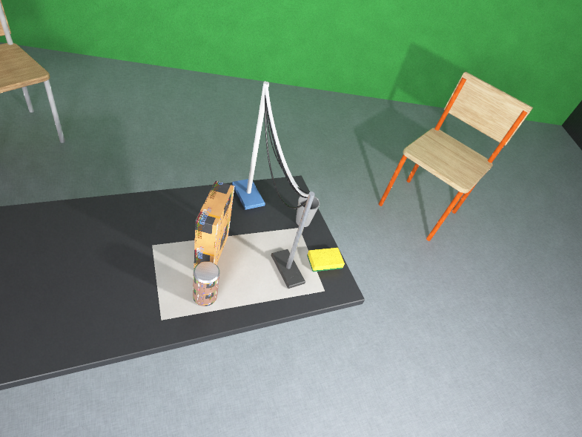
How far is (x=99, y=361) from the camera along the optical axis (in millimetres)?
964

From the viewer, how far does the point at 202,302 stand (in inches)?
42.78

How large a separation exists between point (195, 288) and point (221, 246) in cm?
17.3

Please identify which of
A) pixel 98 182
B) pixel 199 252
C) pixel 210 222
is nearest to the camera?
pixel 210 222

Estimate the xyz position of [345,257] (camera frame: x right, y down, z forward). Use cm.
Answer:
(31.5, 22.4, 239.6)

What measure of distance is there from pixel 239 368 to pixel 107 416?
21.72 inches

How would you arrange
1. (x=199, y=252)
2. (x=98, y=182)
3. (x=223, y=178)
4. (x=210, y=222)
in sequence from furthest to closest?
(x=223, y=178)
(x=98, y=182)
(x=199, y=252)
(x=210, y=222)

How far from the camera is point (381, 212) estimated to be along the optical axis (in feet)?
8.881

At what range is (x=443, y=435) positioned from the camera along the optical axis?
182.4cm

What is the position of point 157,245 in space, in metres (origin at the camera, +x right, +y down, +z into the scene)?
(-0.391, 0.078, 1.208)

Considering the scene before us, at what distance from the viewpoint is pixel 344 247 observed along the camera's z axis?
2444 millimetres

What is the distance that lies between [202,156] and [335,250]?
5.551ft

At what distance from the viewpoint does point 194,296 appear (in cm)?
108.7

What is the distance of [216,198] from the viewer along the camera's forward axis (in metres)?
1.077

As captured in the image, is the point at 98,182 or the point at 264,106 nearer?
the point at 264,106

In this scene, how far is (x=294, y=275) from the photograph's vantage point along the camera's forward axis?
121.1 cm

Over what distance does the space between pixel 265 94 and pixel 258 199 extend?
0.391m

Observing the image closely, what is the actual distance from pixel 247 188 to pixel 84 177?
1.493m

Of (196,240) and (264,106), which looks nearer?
(196,240)

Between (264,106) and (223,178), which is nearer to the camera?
(264,106)

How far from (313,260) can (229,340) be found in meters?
0.885

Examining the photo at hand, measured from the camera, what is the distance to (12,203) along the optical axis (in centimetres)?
220.1

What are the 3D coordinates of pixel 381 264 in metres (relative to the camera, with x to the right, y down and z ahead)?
(0.529, 0.269, 2.412)
